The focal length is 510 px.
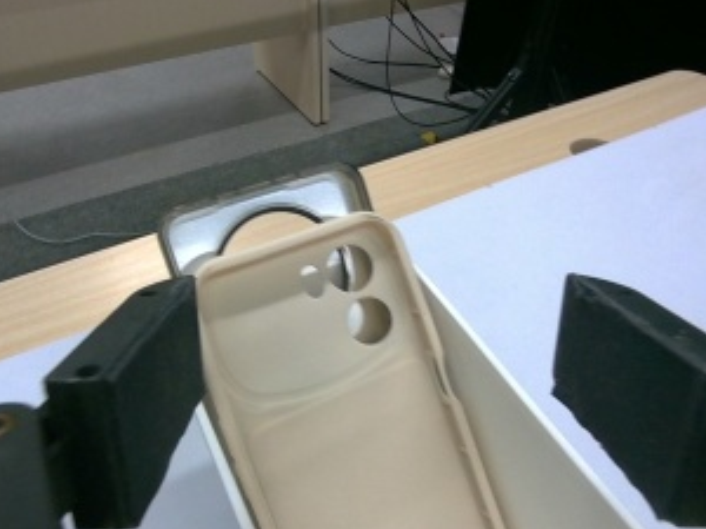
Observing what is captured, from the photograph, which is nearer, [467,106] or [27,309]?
[27,309]

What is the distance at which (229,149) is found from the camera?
169.2 cm

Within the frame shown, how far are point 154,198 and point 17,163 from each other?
559mm

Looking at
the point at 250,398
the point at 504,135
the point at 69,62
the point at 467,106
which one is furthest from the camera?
the point at 467,106

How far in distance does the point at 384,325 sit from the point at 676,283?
24.6 centimetres

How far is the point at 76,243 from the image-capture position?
1370mm

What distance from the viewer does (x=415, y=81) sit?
200.7cm

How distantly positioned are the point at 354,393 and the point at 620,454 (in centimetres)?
11.2

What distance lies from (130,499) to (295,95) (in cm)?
190.1

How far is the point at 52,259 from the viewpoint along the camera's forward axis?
4.396 feet

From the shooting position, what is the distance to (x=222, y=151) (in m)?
1.677

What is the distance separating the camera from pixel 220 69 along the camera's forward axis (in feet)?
7.005

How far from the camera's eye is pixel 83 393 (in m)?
0.065

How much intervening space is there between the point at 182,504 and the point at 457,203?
277mm

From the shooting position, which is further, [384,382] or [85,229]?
[85,229]

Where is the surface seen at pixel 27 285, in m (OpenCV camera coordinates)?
(-0.237, 0.015, 0.363)

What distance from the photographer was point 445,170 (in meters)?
0.465

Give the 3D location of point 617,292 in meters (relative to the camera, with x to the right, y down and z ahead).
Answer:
(0.046, 0.005, 0.090)

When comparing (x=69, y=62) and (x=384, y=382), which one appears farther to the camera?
(x=69, y=62)

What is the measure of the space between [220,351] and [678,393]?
13.6cm

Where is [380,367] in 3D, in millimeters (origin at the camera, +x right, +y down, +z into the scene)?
(10, 39, 191)

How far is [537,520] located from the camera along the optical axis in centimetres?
17.1

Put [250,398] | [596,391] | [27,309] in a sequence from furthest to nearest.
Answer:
[27,309] > [250,398] > [596,391]
